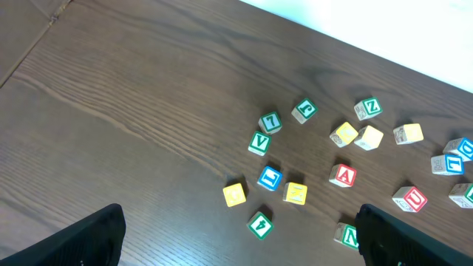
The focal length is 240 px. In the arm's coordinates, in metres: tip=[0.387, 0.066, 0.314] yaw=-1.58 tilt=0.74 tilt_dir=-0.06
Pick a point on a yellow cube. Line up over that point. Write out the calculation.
Yellow cube: at (233, 193)
Where the gripper would land: (227, 206)
Gap right in the image ≈ 0.009 m
Gap up in the image ≈ 0.021 m
Image right, in the arm's axes = (cos(yaw), sin(yaw)) = (cos(-1.58), sin(-1.58)) = (-0.009, -1.000)
Image up, in the arm's axes = (-sin(yaw), cos(yaw)) = (1.000, -0.009)
Move = gap right × image right + gap up × image up = 0.009 × (-0.009, -1.000) + 0.021 × (1.000, -0.009) = (0.021, -0.009) m
Target = tip + move = (0.387, 0.066) + (0.021, -0.009) = (0.408, 0.057) m
Distance to move = √(0.021² + (-0.009)²) = 0.023 m
Lined up to begin with (within 0.02 m)? 0.023 ≥ 0.02, so no
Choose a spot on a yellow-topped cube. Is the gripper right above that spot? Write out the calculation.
Yellow-topped cube: at (368, 139)
Where the gripper would land: (227, 206)
Gap right in the image ≈ 0.238 m
Gap up in the image ≈ 0.113 m
Image right, in the arm's axes = (cos(yaw), sin(yaw)) = (cos(-1.58), sin(-1.58)) = (-0.009, -1.000)
Image up, in the arm's axes = (-sin(yaw), cos(yaw)) = (1.000, -0.009)
Move = gap right × image right + gap up × image up = 0.238 × (-0.009, -1.000) + 0.113 × (1.000, -0.009) = (0.111, -0.239) m
Target = tip + move = (0.387, 0.066) + (0.111, -0.239) = (0.498, -0.173) m
Distance to move = √(0.111² + (-0.239)²) = 0.264 m
Lined up (within 0.02 m)? 0.264 ≥ 0.02, so no
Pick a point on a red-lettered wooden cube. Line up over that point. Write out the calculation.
Red-lettered wooden cube: at (409, 199)
Where the gripper would land: (227, 206)
Gap right in the image ≈ 0.295 m
Gap up in the image ≈ 0.015 m
Image right, in the arm's axes = (cos(yaw), sin(yaw)) = (cos(-1.58), sin(-1.58)) = (-0.009, -1.000)
Image up, in the arm's axes = (-sin(yaw), cos(yaw)) = (1.000, -0.009)
Move = gap right × image right + gap up × image up = 0.295 × (-0.009, -1.000) + 0.015 × (1.000, -0.009) = (0.012, -0.295) m
Target = tip + move = (0.387, 0.066) + (0.012, -0.295) = (0.399, -0.229) m
Distance to move = √(0.012² + (-0.295)²) = 0.295 m
Lined up to begin with (within 0.02 m)? 0.295 ≥ 0.02, so no
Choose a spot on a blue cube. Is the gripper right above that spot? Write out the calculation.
Blue cube: at (271, 176)
Where the gripper would land: (227, 206)
Gap right in the image ≈ 0.070 m
Gap up in the image ≈ 0.048 m
Image right, in the arm's axes = (cos(yaw), sin(yaw)) = (cos(-1.58), sin(-1.58)) = (-0.009, -1.000)
Image up, in the arm's axes = (-sin(yaw), cos(yaw)) = (1.000, -0.009)
Move = gap right × image right + gap up × image up = 0.070 × (-0.009, -1.000) + 0.048 × (1.000, -0.009) = (0.047, -0.070) m
Target = tip + move = (0.387, 0.066) + (0.047, -0.070) = (0.434, -0.004) m
Distance to move = √(0.047² + (-0.070)²) = 0.084 m
Lined up (within 0.02 m)? 0.084 ≥ 0.02, so no
